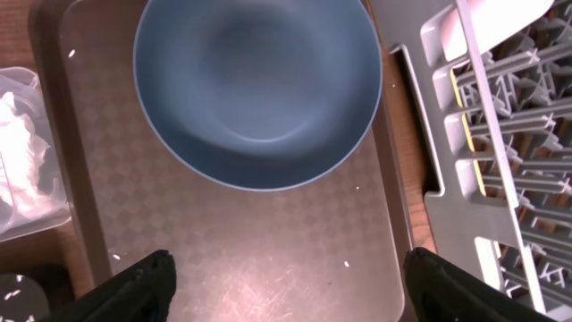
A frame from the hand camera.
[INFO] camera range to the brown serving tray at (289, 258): 11 in
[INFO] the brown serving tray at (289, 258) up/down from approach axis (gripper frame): down: 6 in
